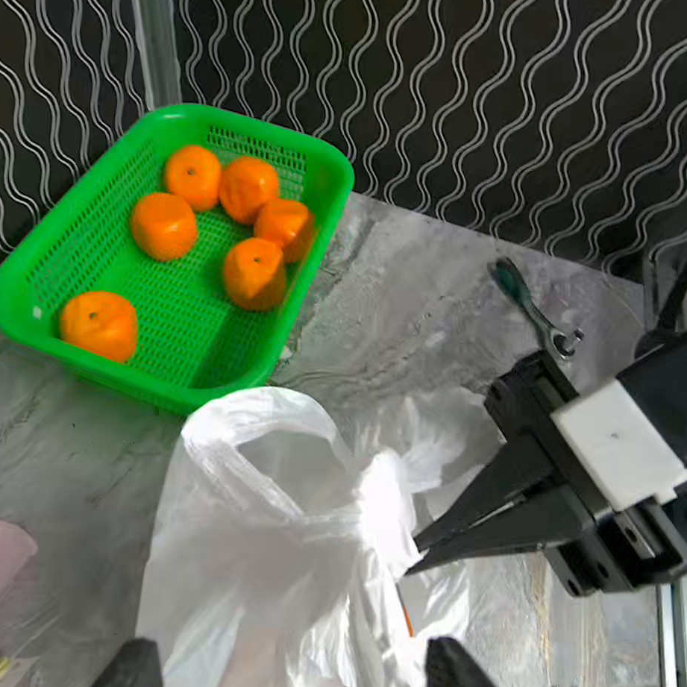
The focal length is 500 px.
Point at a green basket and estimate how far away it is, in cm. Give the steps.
Position in the image: (211, 348)
Endpoints: (62, 197), (303, 302)
Apparent size = √((303 - 62)² + (302 - 197)²) = 263 px
True size ≈ 26.9 cm
Depth = focal length · true size / apparent size = 500 · 26.9 / 263 = 51.1 cm
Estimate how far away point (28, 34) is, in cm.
53.6
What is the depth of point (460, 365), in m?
0.57
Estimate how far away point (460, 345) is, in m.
0.58
